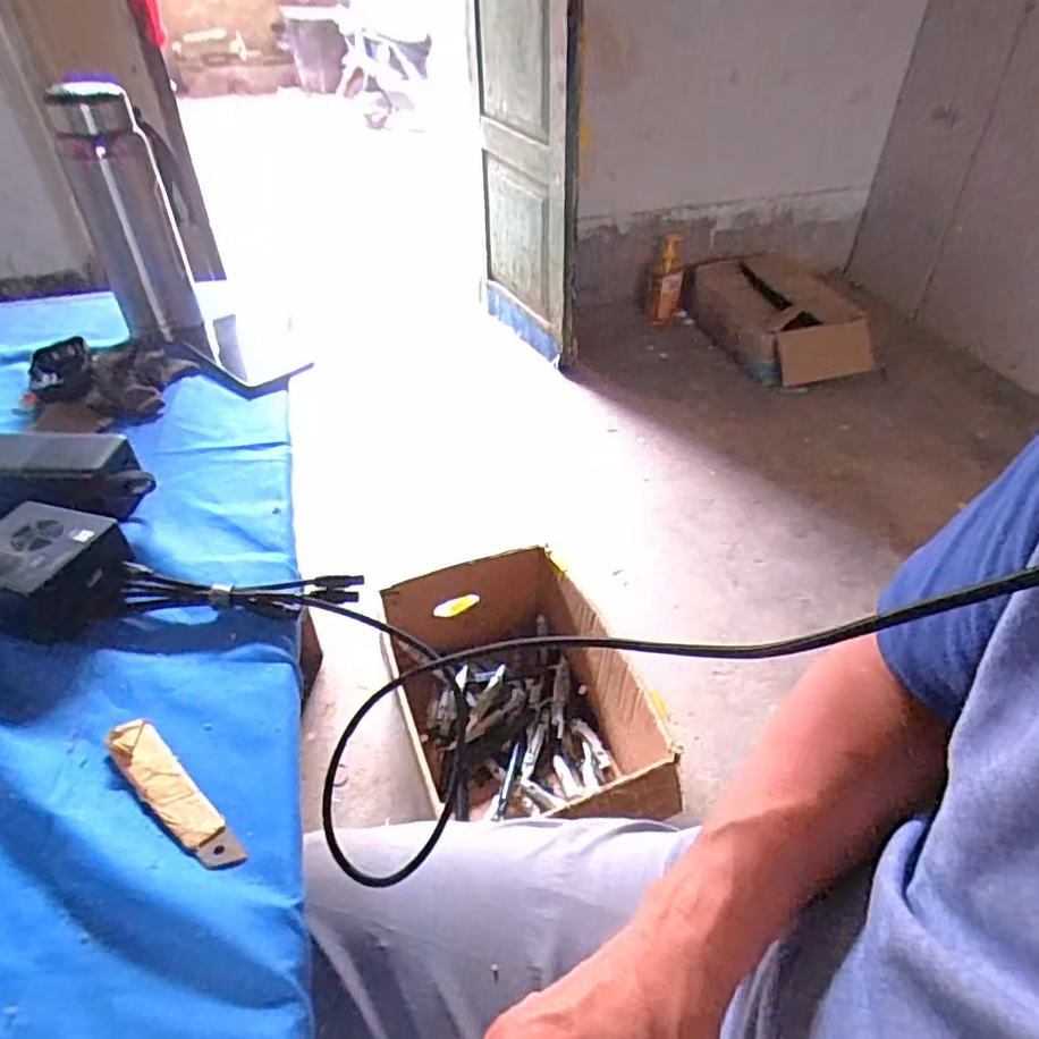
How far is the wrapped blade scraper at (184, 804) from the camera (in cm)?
35.3
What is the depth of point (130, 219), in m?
0.651
